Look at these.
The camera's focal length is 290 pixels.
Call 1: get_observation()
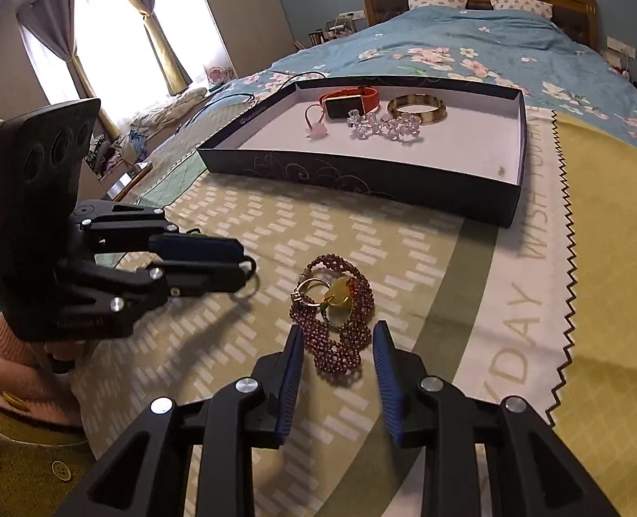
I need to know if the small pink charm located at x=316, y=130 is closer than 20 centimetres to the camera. Nope.
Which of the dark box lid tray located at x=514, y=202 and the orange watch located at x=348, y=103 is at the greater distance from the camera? The orange watch.
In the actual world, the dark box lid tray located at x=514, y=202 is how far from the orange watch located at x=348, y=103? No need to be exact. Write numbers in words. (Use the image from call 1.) Twenty-one centimetres.
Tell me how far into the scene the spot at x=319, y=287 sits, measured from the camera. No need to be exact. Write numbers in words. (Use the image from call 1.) Fifteen centimetres.
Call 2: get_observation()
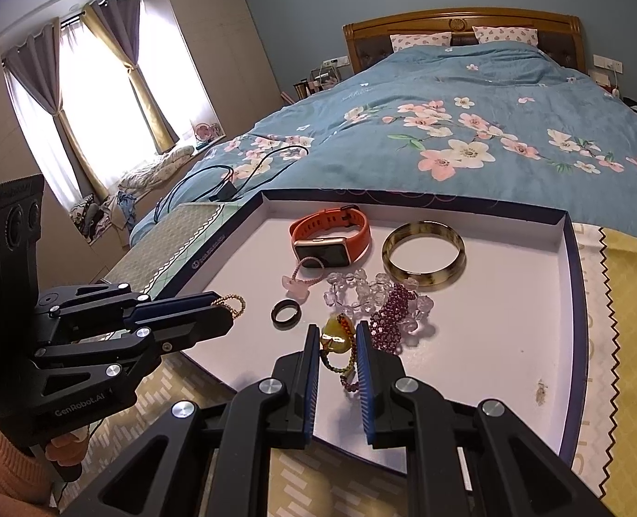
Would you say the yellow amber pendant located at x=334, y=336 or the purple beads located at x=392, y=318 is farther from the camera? The purple beads.
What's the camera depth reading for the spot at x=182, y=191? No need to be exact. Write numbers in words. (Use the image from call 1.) Twenty-nine centimetres.
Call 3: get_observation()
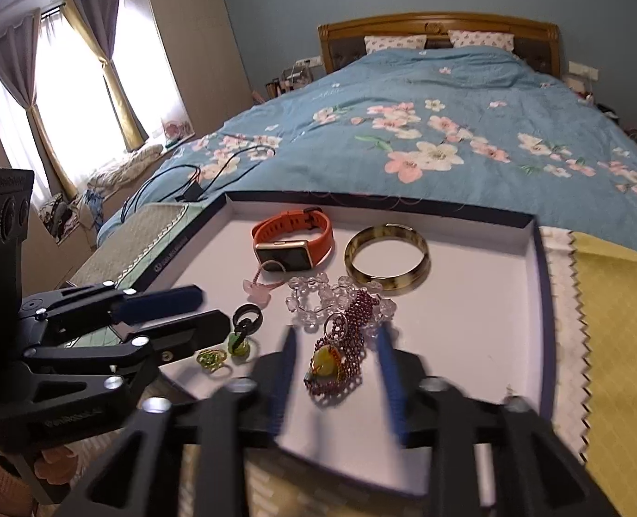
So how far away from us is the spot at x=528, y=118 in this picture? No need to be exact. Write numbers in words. Sixty-one centimetres.
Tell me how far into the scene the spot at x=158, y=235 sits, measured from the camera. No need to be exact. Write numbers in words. Thirty-three centimetres.
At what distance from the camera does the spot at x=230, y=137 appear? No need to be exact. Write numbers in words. Ninety-seven centimetres.
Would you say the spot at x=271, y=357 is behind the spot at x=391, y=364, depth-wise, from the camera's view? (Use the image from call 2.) Yep.
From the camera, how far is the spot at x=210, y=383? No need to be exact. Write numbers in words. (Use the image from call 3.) Sixteen centimetres.
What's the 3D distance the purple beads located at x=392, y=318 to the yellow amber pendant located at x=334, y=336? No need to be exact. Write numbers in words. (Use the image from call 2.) Five centimetres.
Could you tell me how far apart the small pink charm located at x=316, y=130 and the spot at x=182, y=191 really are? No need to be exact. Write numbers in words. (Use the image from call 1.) Sixteen centimetres.
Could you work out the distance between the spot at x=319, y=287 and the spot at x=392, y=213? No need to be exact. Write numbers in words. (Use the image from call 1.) Seven centimetres.
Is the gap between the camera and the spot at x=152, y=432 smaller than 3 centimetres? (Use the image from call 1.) Nope.
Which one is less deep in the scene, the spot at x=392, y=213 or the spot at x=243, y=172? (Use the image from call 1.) The spot at x=392, y=213.
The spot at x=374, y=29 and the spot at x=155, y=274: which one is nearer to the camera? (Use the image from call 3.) The spot at x=155, y=274.
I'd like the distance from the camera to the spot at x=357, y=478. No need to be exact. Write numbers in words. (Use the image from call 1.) Nine centimetres.
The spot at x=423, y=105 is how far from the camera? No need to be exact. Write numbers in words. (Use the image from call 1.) Twenty-seven centimetres.
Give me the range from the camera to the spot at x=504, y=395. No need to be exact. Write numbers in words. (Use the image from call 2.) Eleven centimetres.
